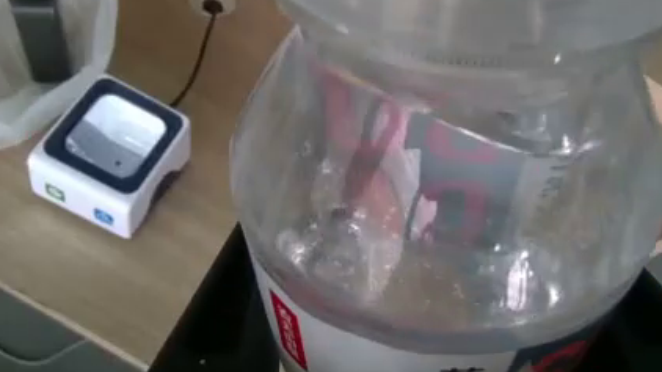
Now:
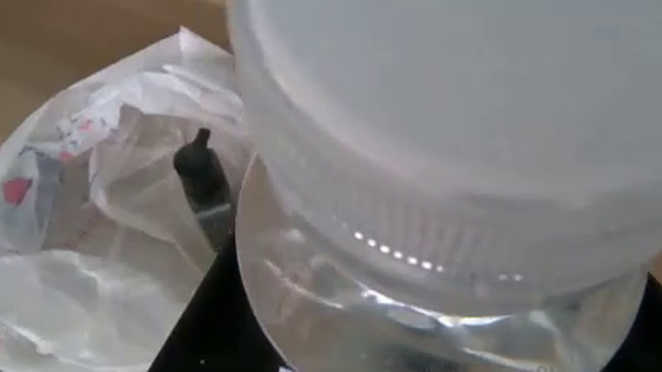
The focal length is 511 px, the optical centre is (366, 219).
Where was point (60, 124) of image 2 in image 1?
out of view
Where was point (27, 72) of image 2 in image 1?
out of view
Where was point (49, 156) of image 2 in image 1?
out of view
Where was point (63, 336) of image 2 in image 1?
out of view
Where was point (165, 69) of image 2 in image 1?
out of view
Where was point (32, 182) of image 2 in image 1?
out of view
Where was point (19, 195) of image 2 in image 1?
out of view
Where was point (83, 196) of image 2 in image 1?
out of view
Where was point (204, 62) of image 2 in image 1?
out of view
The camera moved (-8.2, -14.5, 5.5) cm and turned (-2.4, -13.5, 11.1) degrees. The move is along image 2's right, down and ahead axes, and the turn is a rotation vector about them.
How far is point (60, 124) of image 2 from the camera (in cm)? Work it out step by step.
Same point in image 1: out of view, so can't triangulate
Depth ≈ 47.3 cm
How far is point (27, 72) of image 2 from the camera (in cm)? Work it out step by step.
Same point in image 1: out of view, so can't triangulate
Depth ≈ 59.5 cm
